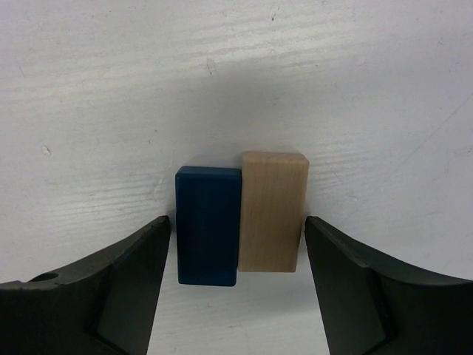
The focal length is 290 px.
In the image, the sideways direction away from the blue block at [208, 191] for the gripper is right.
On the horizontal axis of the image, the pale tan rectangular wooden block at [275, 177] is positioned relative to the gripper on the right.
